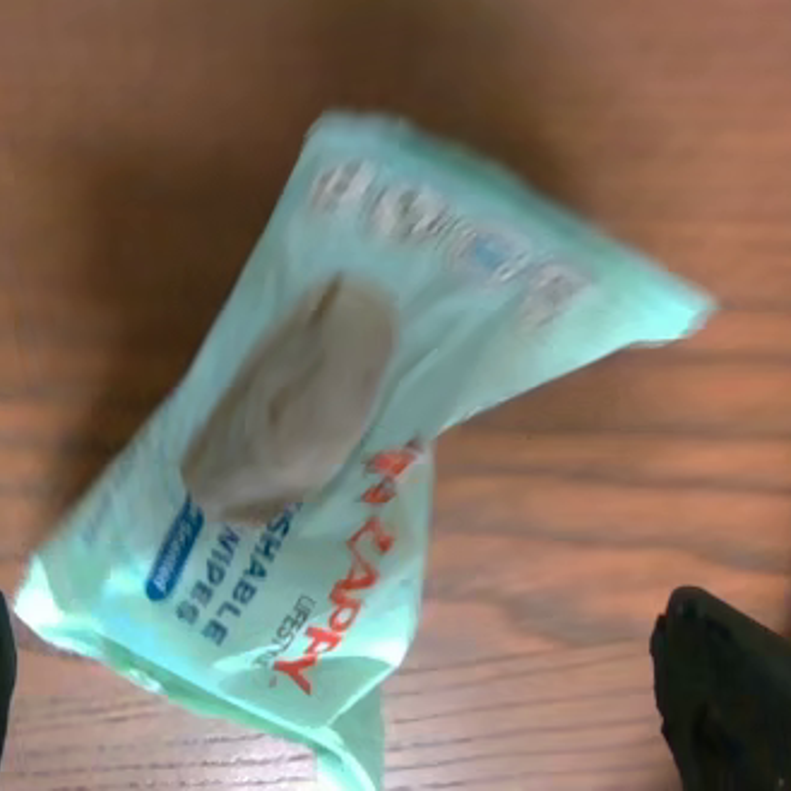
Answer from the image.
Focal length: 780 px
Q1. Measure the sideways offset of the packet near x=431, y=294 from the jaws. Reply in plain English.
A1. The side offset from the fingertips to the packet near x=431, y=294 works out to 1.8 cm right.

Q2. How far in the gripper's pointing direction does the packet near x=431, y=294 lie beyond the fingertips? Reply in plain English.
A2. The fingertips would draw level with the packet near x=431, y=294 after a forward move of 5.3 cm.

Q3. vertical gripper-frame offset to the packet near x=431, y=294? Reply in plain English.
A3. Aligning the fingers with the packet near x=431, y=294, as seen in the wrist camera, takes a vertical move of 2.4 cm up.

